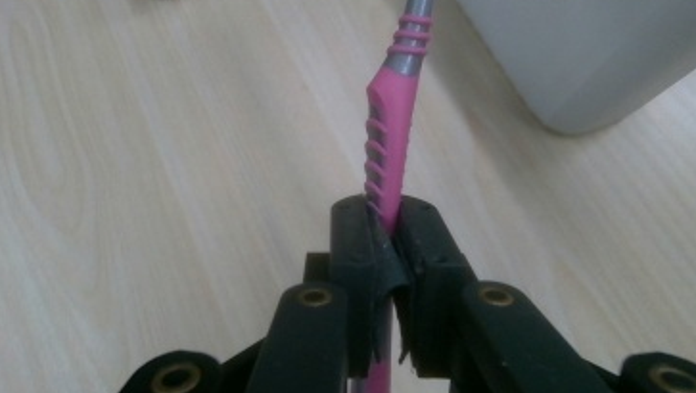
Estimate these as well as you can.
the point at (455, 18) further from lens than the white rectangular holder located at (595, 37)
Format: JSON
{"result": true}
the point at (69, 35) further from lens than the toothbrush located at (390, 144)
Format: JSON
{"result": true}
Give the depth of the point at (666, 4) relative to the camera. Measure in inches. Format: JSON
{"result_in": 5.4}
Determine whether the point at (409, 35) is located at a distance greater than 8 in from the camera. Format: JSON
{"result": false}
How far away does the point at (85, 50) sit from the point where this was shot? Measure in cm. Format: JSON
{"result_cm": 21.4}
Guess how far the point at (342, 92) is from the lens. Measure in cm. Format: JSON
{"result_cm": 21.8}
